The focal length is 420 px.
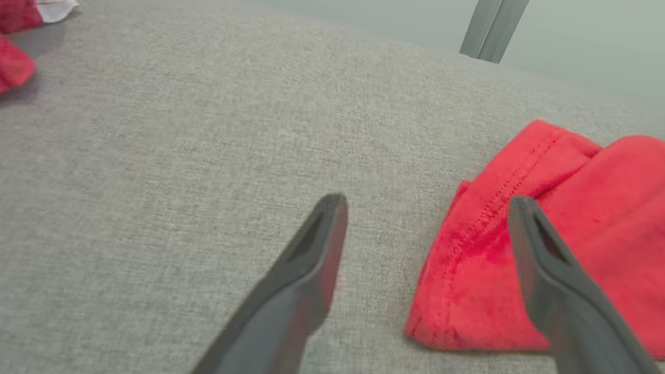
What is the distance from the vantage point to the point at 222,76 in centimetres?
25.3

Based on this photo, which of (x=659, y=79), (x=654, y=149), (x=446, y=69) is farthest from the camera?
(x=659, y=79)

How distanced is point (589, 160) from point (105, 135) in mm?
237

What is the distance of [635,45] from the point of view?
600mm

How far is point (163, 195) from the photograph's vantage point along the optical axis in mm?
185

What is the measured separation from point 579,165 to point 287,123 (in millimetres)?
157

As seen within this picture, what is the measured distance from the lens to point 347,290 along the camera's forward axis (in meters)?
0.163

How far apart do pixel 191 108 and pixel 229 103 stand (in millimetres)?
19

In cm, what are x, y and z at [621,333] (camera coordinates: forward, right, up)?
(6.0, 4.7, -2.4)

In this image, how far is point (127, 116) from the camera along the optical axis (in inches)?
8.56

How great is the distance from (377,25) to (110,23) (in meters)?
0.444

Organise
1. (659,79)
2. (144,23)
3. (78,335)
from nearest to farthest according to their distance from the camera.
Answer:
(78,335) < (144,23) < (659,79)

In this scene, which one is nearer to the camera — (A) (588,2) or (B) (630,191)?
(B) (630,191)

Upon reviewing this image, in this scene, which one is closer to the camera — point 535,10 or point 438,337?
point 438,337

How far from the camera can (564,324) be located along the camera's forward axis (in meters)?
0.067

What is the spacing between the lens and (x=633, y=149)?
20.6 cm

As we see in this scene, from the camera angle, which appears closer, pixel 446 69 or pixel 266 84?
pixel 266 84

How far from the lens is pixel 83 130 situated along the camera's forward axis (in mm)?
206

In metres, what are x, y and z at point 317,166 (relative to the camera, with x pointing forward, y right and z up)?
(0.209, -0.006, 0.010)

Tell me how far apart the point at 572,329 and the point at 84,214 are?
17.3 cm

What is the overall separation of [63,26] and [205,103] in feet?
0.364

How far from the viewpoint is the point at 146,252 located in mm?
166

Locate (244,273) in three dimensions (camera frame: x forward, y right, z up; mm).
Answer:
(164, -32, -32)
